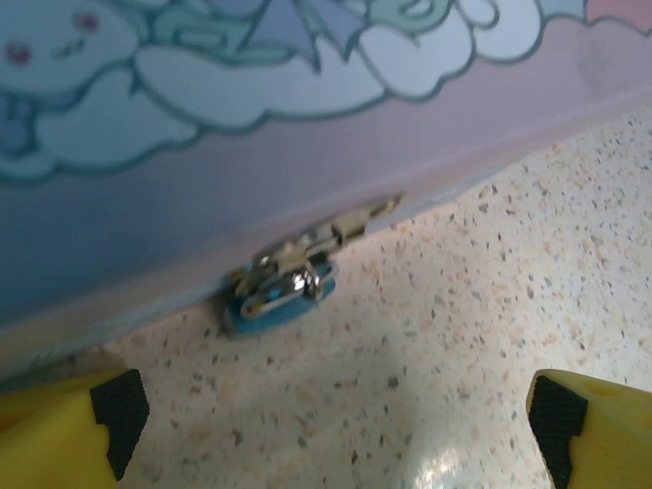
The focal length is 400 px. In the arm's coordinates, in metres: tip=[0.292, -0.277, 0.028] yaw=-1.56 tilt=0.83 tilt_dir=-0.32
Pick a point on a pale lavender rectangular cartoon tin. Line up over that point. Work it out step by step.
Pale lavender rectangular cartoon tin: pixel (307, 153)
Going straight down, the gripper lands at: (310, 386)
Offset right in the picture ≈ -0.024 m
Offset up in the picture ≈ 0.026 m
Picture right, in the arm's axes = (cos(yaw), sin(yaw)) = (cos(-1.56), sin(-1.56)) = (0.011, -1.000)
Picture up, in the arm's axes = (-sin(yaw), cos(yaw)) = (1.000, 0.011)
Move = offset right × picture right + offset up × picture up = -0.024 × (0.011, -1.000) + 0.026 × (1.000, 0.011) = (0.026, 0.024) m
Target = tip + move = (0.292, -0.277) + (0.026, 0.024) = (0.318, -0.253) m
Distance to move = √(0.026² + 0.024²) = 0.035 m
Lined up before moving (within 0.02 m)? 0.035 ≥ 0.02, so no
